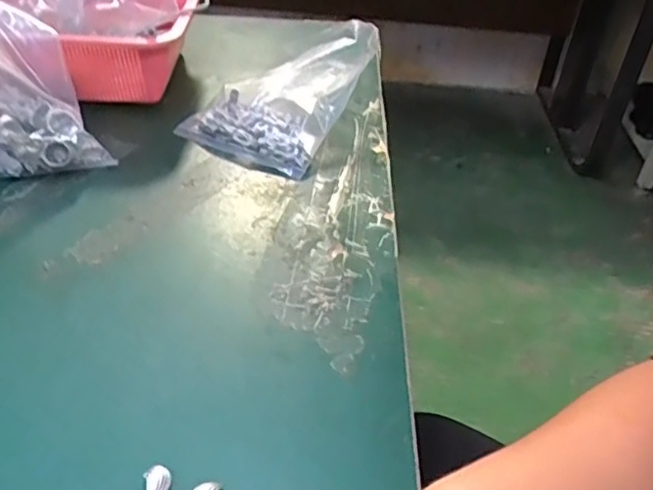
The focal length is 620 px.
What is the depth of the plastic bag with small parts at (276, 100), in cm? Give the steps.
Edge pixels: (350, 20), (260, 168)
True size ≈ 16.9 cm
Size in pixels = sqrt((350 - 260)^2 + (168 - 20)^2) = 173 px
Depth = focal length * true size / size in pixels = 620 * 16.9 / 173 = 60.6 cm
